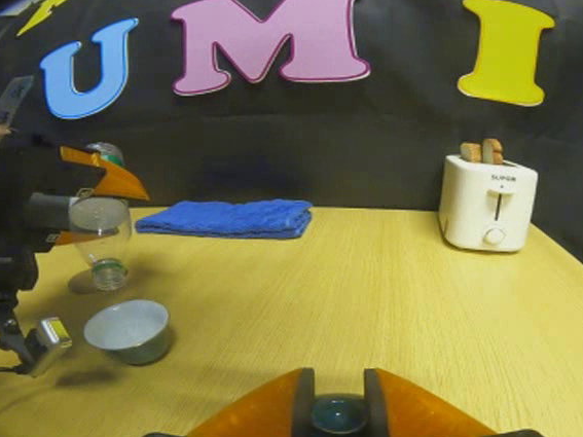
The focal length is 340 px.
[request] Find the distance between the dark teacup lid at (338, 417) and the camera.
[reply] 100 millimetres
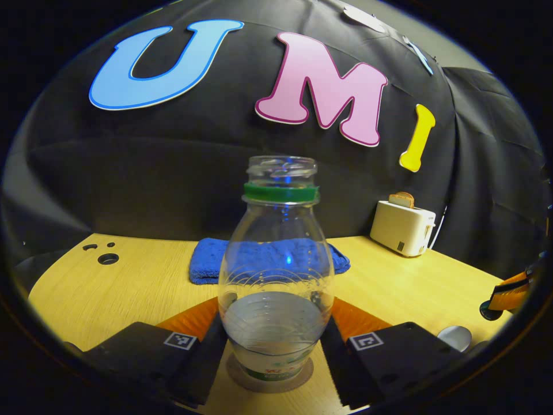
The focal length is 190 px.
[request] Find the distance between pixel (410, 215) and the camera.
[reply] 465 millimetres
